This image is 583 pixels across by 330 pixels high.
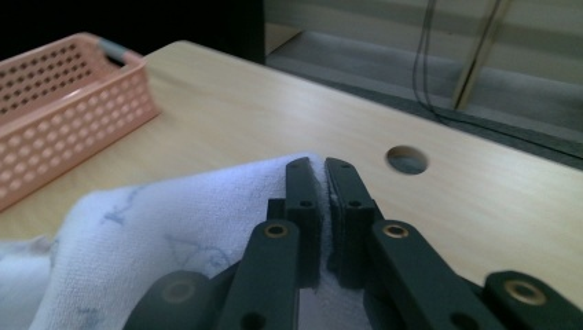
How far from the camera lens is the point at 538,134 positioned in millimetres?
1266

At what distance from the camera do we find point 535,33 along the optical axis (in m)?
1.08

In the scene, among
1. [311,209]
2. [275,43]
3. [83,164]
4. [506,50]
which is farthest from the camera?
[275,43]

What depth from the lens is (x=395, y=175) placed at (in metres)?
0.34

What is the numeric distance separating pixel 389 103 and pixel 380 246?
1.54 m

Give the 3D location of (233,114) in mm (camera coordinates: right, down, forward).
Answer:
(-84, -75, 441)

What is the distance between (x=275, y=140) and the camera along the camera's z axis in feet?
1.29

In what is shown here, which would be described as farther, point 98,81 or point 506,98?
point 506,98

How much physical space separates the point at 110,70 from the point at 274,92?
0.909 feet

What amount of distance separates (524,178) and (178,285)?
15.09 inches

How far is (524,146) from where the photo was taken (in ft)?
4.00

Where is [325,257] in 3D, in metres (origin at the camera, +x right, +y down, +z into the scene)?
(0.010, 0.027, 0.086)

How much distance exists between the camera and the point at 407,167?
1.144ft

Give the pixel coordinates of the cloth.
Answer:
(206,200)

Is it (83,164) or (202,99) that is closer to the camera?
(83,164)

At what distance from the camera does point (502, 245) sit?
0.27m

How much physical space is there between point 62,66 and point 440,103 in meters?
1.45

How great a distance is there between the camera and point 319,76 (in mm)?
1762
